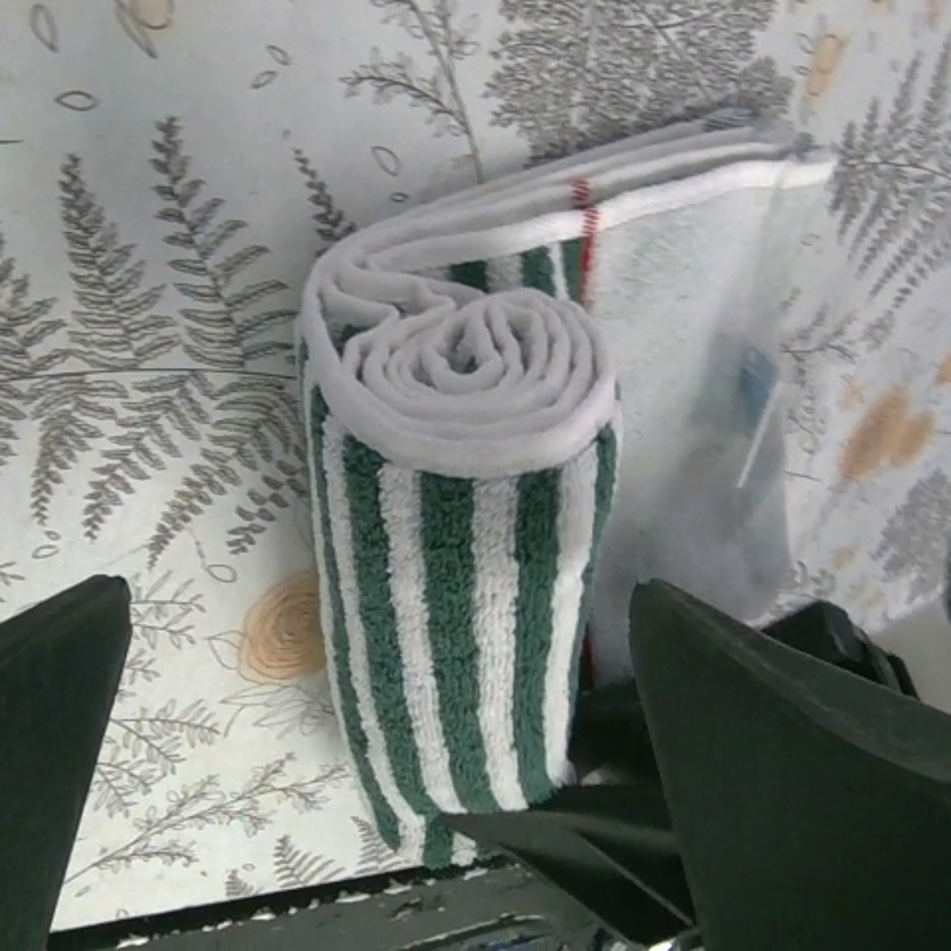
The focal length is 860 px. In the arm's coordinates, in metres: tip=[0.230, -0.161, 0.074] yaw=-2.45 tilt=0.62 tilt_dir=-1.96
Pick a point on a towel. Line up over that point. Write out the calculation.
Towel: pixel (526, 302)
Spot straight below the gripper: (218, 421)
Error right in the picture ≈ 0.058 m
Error up in the picture ≈ 0.030 m
Picture right, in the arm's axes = (cos(yaw), sin(yaw)) = (cos(-2.45), sin(-2.45)) = (-0.770, -0.638)
Picture up, in the arm's axes = (-sin(yaw), cos(yaw)) = (0.638, -0.770)
Move = error right · picture right + error up · picture up = 0.058 · (-0.770, -0.638) + 0.030 · (0.638, -0.770) = (-0.026, -0.060) m
New position = tip + move = (0.230, -0.161) + (-0.026, -0.060) = (0.204, -0.221) m
Distance to move = √((-0.026)² + (-0.060)²) = 0.065 m
Lined up before the move (within 0.02 m)? 0.065 ≥ 0.02, so no
